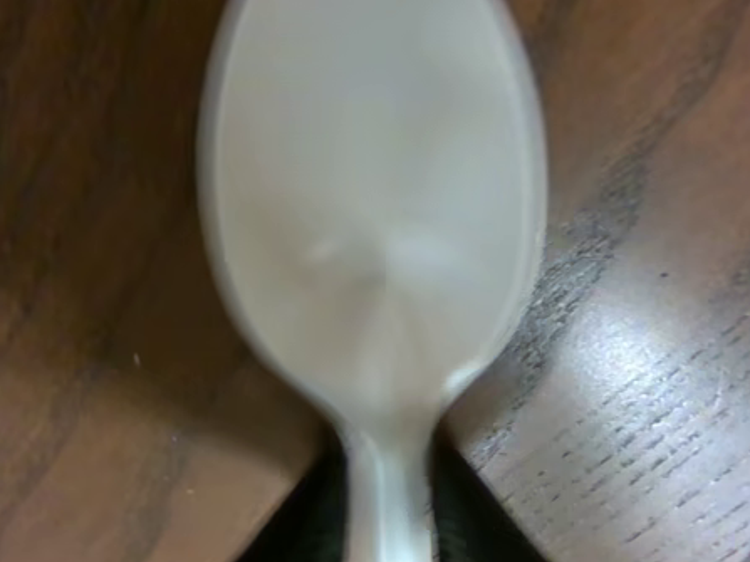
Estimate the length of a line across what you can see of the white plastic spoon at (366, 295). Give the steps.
Physical size ≈ 4.4 cm
Edge pixels: (223, 295), (527, 295)
Size in pixels = 527 - 223 = 304 px
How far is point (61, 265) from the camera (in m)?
0.078
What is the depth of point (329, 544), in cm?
7.8
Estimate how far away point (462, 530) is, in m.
0.068
